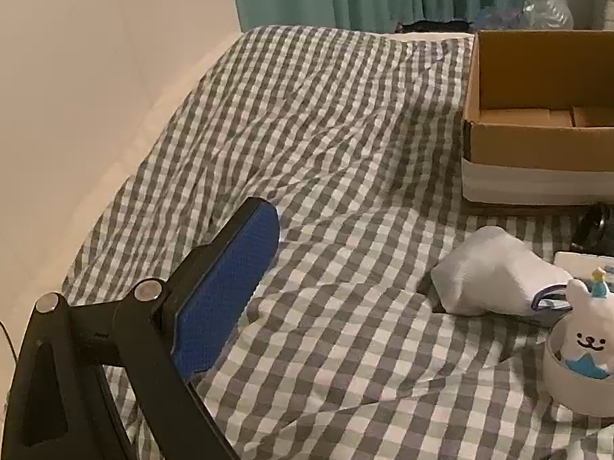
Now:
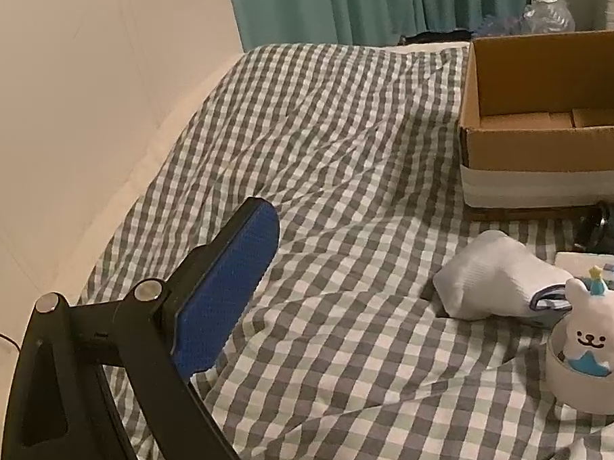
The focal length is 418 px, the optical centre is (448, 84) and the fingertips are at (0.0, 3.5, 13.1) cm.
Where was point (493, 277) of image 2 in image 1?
[493, 274]
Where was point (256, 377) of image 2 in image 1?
[249, 369]
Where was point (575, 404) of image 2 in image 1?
[572, 406]
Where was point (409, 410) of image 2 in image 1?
[407, 408]
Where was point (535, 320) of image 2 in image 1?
[533, 319]
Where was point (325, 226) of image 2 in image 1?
[322, 214]
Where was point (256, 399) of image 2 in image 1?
[250, 392]
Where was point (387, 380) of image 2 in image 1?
[384, 376]
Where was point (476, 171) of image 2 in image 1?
[478, 165]
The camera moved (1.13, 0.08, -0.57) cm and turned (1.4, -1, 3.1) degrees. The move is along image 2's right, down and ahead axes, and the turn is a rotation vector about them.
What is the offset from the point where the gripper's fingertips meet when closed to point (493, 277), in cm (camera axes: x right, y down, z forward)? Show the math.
Match in image 1: (493, 274)
Lens distortion: large, but it has little effect on this depth
Corrected for the turn = (493, 274) rotated by (-1.4, 1, -3.1) degrees = (512, 284)
Parallax in x = 512 - 493 = 19 px
Pixels from centre = 512 - 448 = 64 px
Depth = (focal length · move right - pixels from centre · move ahead) / parallax = (418 · 1.13 - 64 · (-0.57)) / 19 = (472.34 - (-36.48)) / 19 = 508.82 / 19 = 26.8 cm
Right of the camera ≈ 3.1 cm
Down from the camera ≈ 13.6 cm
Offset = (right, down, depth) - fingertips = (3.1, 13.6, 26.8) - (0.0, 3.5, 13.1) = (3.1, 10.1, 13.7) cm
Between the fingers? no
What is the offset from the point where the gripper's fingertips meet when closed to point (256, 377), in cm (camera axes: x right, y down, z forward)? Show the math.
Match in image 1: (249, 369)
Lens distortion: too large to triangulate
Depth ≈ 17.9 cm
Right of the camera ≈ -11.2 cm
Down from the camera ≈ 17.1 cm
Offset = (right, down, depth) - fingertips = (-11.2, 17.1, 17.9) - (0.0, 3.5, 13.1) = (-11.2, 13.6, 4.8) cm
Between the fingers? no
